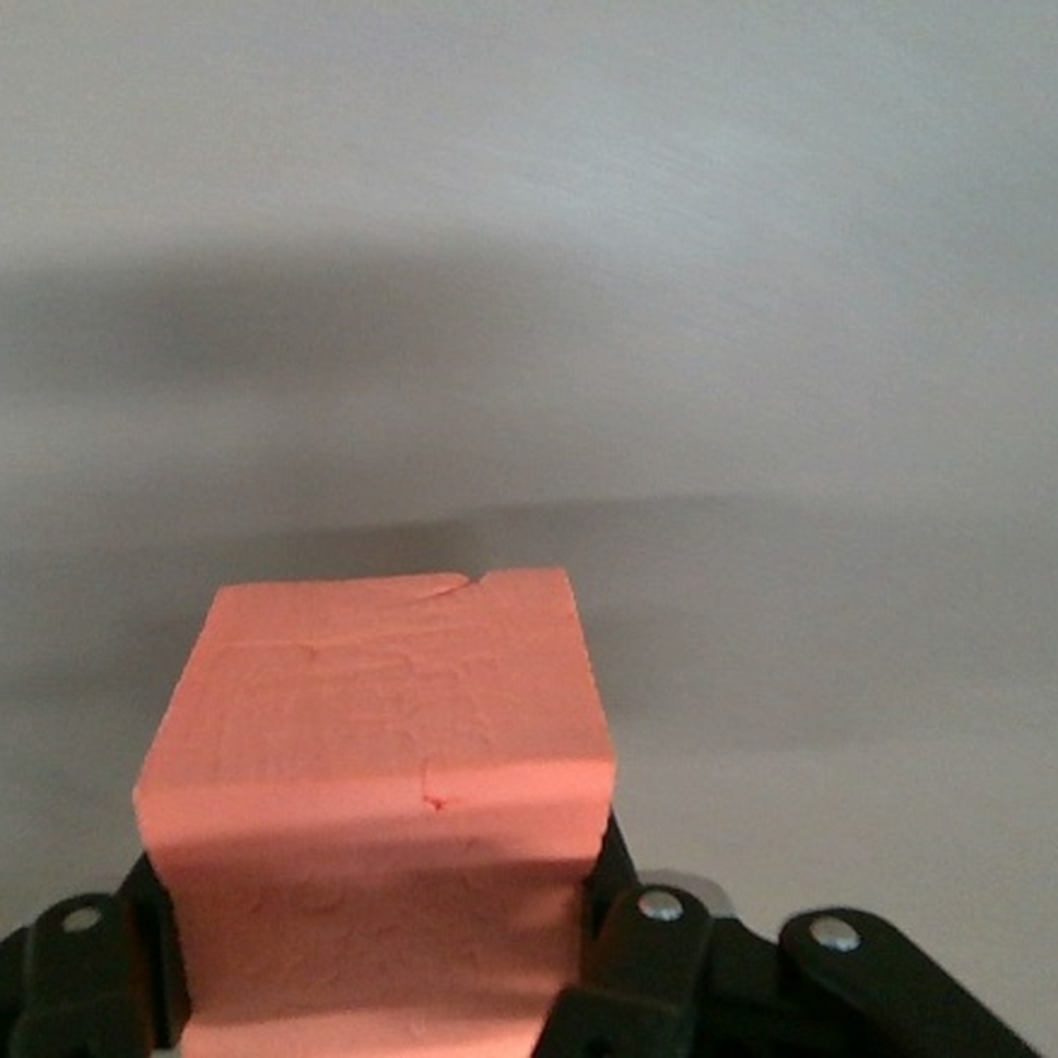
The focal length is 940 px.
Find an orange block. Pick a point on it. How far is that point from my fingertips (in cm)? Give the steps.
Where the fingertips would meet: at (397, 823), depth ≈ 16.4 cm
Orange block: at (374, 786), depth ≈ 11.6 cm
Forward = object depth − fingertip depth = 11.6 − 16.4 = -4.8 cm
Right of the fingertips ≈ 0.0 cm
Down from the fingertips ≈ -2.2 cm
Straight-line distance = √(forward² + right² + down²) = √((-4.8)² + 0.0² + (-2.2)²) = 5.3 cm
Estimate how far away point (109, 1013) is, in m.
0.089
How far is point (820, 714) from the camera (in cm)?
22.3
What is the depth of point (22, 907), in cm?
23.9
